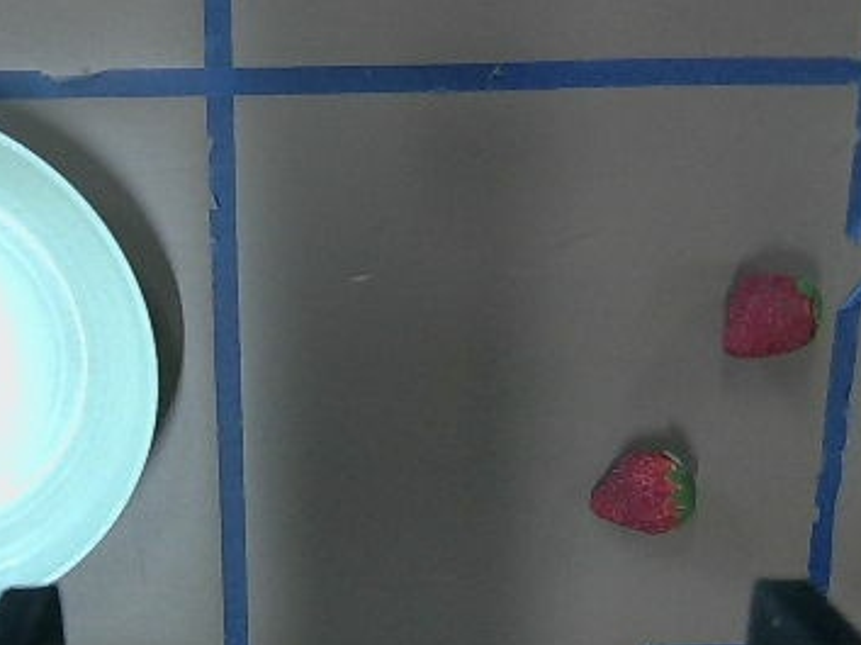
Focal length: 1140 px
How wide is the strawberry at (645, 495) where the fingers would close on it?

3.7 cm.

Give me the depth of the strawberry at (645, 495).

43.1 cm.

